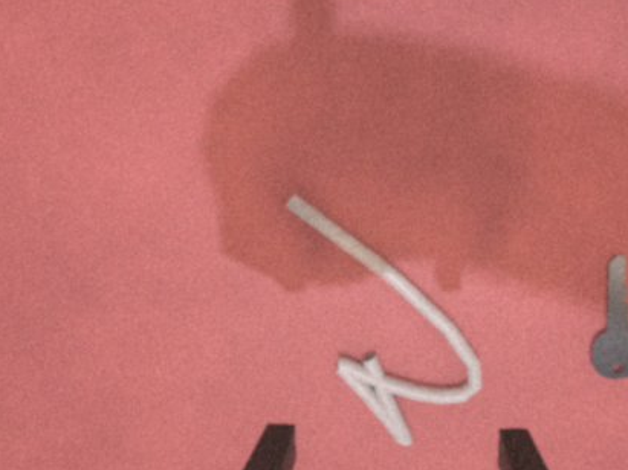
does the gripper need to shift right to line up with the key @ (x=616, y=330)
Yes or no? yes
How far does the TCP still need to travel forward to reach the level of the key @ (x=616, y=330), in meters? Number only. 0.084
